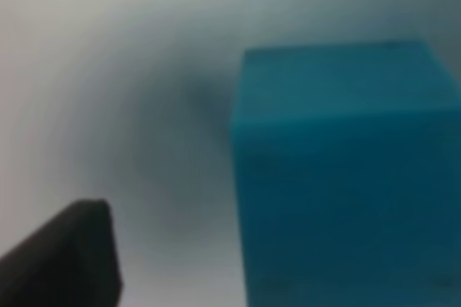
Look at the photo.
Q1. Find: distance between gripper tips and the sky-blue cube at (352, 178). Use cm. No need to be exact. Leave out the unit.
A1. 2

